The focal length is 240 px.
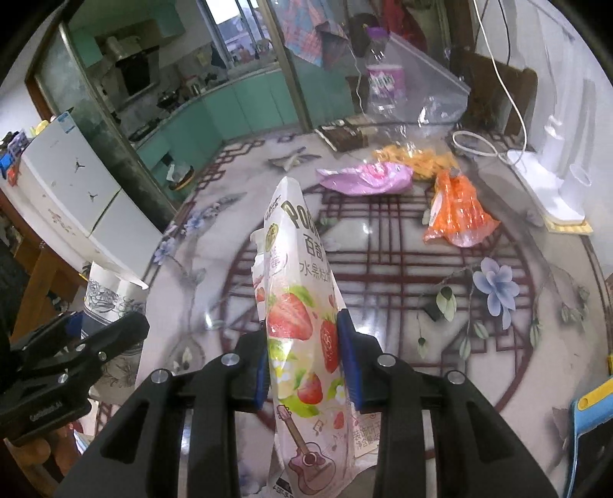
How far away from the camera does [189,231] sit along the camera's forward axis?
0.435 meters

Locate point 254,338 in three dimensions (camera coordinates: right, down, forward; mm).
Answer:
(-22, 33, 92)

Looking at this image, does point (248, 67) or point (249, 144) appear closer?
point (249, 144)

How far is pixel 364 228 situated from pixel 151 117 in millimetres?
2911

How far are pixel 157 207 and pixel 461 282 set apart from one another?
211.5 centimetres

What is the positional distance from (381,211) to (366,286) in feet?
0.419

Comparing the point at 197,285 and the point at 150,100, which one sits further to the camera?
the point at 150,100

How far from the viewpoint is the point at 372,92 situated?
31.1 centimetres

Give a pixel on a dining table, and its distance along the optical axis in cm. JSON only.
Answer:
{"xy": [479, 245], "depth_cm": 25.9}

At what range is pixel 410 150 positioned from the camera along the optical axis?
0.332m

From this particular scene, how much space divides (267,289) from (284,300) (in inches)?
0.47

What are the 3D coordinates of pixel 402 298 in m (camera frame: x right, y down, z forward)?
(0.110, 0.046, 0.254)

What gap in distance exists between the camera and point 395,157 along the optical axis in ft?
1.154

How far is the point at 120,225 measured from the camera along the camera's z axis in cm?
135.0

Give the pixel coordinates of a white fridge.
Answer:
[73, 184]

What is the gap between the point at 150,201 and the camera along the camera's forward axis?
5.325 ft

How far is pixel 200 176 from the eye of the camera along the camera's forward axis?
2.243 m

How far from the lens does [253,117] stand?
2288mm

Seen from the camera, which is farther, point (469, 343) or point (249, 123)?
point (249, 123)
